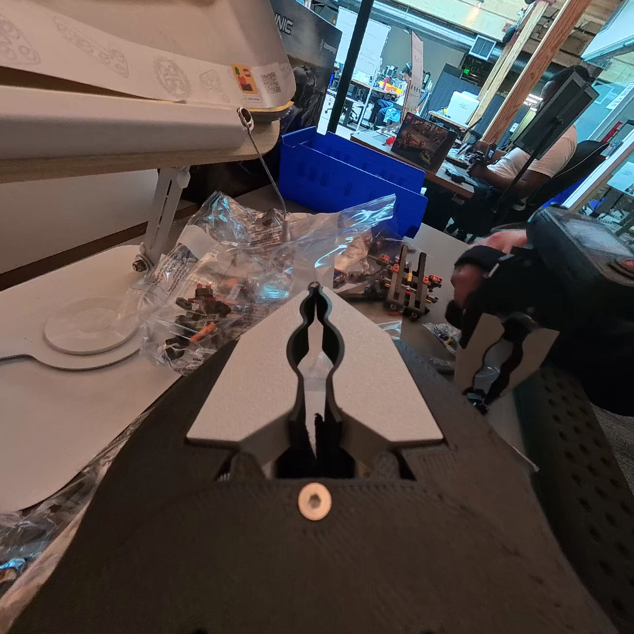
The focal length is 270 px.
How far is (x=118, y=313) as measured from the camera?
0.23 meters

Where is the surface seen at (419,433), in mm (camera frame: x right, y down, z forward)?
(25, 28, 65)

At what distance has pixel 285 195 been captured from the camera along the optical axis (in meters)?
0.53

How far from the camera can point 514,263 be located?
0.23m

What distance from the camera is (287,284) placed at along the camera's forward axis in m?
0.30

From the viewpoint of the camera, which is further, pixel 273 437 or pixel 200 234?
pixel 200 234

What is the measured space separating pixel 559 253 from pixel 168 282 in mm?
319

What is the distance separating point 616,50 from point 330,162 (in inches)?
287.27

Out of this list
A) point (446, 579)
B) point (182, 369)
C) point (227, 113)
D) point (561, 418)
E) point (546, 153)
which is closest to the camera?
point (446, 579)

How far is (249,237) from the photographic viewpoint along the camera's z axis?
14.11 inches

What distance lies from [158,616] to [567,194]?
16.553 ft

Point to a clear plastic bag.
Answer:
(240, 261)

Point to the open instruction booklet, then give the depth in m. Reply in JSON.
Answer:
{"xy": [137, 51], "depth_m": 0.128}

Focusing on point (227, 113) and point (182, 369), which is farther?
point (182, 369)

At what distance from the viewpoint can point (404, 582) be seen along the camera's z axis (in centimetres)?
4.0

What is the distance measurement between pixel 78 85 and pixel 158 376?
7.11 inches

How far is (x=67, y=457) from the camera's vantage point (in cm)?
16.4

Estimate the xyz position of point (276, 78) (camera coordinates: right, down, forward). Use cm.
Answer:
(-2.9, -17.5, 19.5)

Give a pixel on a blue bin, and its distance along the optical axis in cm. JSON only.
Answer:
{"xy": [343, 171], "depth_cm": 46.9}

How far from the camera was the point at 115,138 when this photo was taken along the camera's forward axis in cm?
11.8

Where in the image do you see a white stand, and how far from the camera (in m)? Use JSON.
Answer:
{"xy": [161, 219], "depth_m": 0.226}
